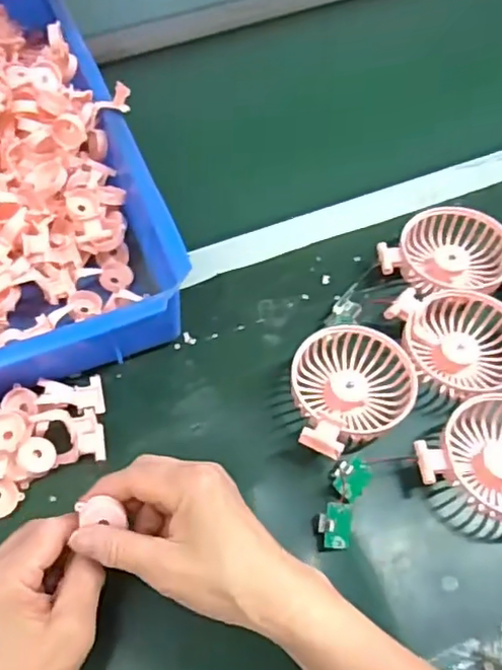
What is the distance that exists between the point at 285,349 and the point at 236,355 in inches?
1.60

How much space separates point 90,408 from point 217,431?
0.10 m

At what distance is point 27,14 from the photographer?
2.275 feet

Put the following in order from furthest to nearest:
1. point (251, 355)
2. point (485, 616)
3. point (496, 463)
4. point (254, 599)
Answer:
point (251, 355)
point (496, 463)
point (485, 616)
point (254, 599)

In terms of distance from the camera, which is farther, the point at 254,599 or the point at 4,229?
the point at 4,229

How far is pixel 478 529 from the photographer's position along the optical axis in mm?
447

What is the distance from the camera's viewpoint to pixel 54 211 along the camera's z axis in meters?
0.51

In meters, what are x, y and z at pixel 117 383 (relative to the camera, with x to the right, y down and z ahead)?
(-0.109, 0.039, 0.464)

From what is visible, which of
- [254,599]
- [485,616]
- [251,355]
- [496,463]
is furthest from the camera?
[251,355]

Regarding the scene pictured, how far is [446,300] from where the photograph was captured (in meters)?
0.52

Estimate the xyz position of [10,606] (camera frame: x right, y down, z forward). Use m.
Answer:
(-0.130, 0.147, 0.300)

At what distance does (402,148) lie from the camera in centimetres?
75.9

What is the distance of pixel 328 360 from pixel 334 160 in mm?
393

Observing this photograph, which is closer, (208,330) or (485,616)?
(485,616)

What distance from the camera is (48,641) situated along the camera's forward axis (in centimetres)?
30.3

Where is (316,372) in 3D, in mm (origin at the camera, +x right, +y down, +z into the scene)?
(50, 30, 482)

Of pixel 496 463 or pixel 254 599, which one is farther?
pixel 496 463

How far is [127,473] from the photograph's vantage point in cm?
35.2

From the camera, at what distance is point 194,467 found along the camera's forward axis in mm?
334

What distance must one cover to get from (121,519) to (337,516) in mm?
152

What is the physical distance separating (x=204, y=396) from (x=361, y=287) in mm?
175

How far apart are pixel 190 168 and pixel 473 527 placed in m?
0.57

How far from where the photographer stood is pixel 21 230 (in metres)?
0.47
